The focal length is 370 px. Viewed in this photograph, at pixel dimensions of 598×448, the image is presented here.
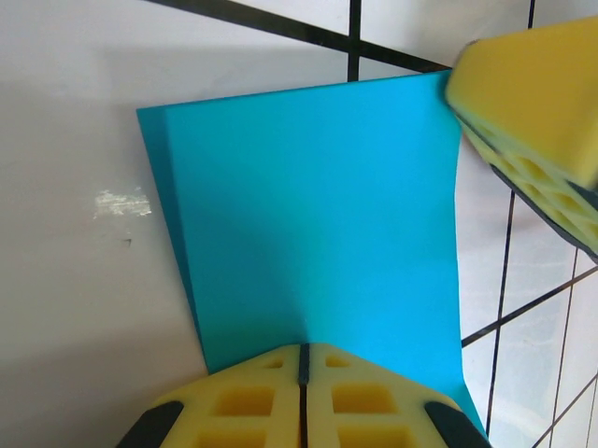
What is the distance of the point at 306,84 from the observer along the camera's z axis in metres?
0.084

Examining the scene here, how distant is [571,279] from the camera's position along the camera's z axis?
0.225 m

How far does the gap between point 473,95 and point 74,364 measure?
4.02 inches

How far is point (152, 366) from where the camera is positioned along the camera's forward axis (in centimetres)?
7.1

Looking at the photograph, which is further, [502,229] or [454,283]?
[502,229]

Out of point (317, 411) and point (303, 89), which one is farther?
point (303, 89)

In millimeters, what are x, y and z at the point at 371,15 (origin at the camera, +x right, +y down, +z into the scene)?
(19, -53, 93)

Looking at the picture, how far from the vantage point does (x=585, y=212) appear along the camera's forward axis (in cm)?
8.6

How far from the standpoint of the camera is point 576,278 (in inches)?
9.13

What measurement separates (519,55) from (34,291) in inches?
4.18

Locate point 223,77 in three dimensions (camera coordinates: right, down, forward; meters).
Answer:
(-0.014, -0.029, 0.072)

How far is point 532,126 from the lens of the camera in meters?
0.079

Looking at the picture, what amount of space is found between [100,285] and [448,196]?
0.102 meters

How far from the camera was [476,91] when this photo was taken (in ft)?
0.293

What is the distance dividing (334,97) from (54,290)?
68 millimetres

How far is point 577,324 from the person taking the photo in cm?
24.8

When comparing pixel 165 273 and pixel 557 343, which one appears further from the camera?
pixel 557 343

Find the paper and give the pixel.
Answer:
[318,215]
